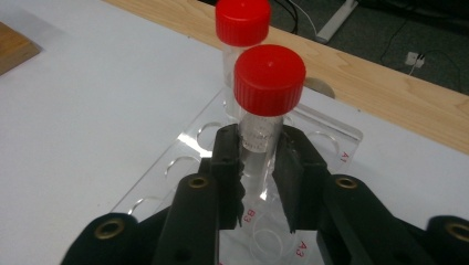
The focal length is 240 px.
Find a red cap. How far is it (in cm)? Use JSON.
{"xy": [241, 14], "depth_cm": 8.5}
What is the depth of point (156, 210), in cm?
17.0
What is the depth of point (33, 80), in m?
0.249
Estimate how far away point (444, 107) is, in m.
0.241
